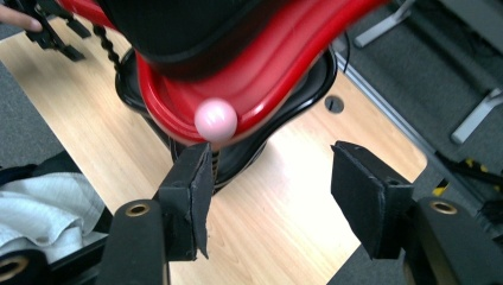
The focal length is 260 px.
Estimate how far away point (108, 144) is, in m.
0.504
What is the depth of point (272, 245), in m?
0.489
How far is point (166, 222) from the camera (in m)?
0.068
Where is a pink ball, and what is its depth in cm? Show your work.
Location: (215, 120)
Endpoints: (215, 99), (215, 141)
Apparent span = 141 - 99 = 42 px
True span: about 3.2 cm
Depth = focal length * true span / apparent span = 260 * 3.2 / 42 = 19.8 cm
